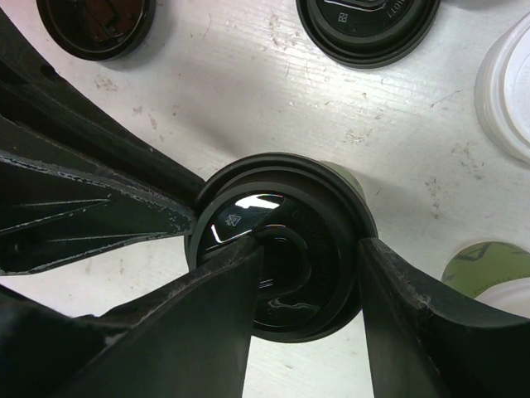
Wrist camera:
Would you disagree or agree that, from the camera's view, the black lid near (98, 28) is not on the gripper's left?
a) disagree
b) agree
a)
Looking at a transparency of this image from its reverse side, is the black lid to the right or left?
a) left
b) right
b)
